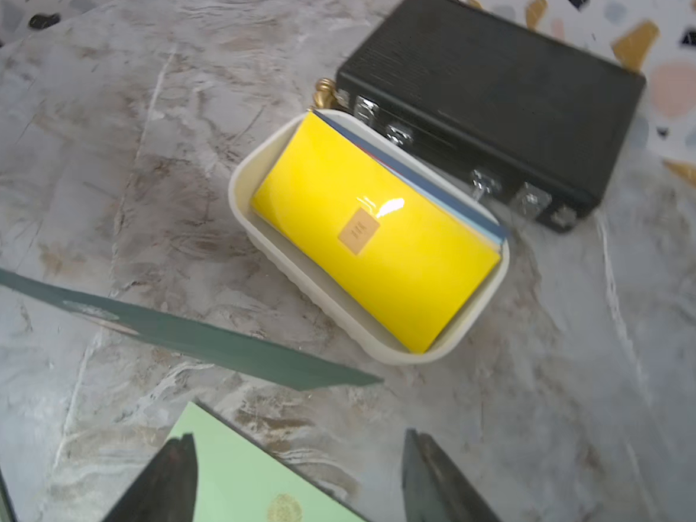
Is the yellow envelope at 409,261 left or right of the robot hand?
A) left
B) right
B) right
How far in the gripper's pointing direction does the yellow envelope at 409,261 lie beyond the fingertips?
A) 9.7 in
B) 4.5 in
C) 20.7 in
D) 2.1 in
A) 9.7 in
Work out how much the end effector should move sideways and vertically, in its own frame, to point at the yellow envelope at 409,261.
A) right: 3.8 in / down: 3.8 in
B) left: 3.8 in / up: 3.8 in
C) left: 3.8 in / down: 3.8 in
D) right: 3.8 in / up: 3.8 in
A) right: 3.8 in / down: 3.8 in
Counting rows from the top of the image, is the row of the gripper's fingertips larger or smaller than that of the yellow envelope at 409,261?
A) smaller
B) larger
B) larger
